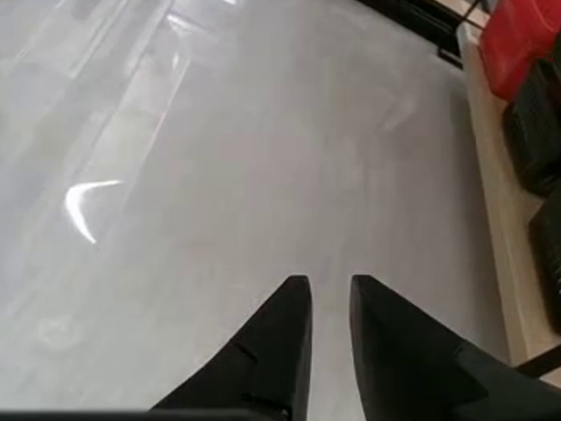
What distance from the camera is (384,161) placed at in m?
0.397

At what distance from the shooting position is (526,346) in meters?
0.284

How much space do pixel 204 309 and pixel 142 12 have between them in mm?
235

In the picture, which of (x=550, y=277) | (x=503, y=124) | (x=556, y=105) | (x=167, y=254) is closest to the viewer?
(x=167, y=254)

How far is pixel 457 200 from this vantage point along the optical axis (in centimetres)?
41.0

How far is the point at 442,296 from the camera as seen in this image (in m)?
0.335

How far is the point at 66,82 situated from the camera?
0.306 m

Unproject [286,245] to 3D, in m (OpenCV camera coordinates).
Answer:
(0.004, 0.020, 0.304)

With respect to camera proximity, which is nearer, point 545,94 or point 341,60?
point 545,94

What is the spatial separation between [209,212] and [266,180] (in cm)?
5.1

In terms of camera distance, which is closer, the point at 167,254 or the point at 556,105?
the point at 167,254

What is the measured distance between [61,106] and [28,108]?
18 millimetres

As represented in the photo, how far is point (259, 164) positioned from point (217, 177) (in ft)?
0.112

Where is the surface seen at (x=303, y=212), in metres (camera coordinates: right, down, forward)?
(0.014, 0.002, 0.326)

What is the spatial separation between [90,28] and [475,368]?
0.344 meters

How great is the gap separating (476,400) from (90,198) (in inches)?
9.47

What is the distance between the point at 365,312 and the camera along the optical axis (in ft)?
0.296

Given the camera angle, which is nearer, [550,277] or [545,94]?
[550,277]

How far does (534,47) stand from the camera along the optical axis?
398mm

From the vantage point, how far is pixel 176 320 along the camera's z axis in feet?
0.805

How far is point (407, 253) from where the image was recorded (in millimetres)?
346

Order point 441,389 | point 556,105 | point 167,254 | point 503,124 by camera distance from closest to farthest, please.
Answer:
point 441,389 < point 167,254 < point 556,105 < point 503,124

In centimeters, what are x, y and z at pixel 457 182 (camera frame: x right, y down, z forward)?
(14.4, -2.3, 42.5)
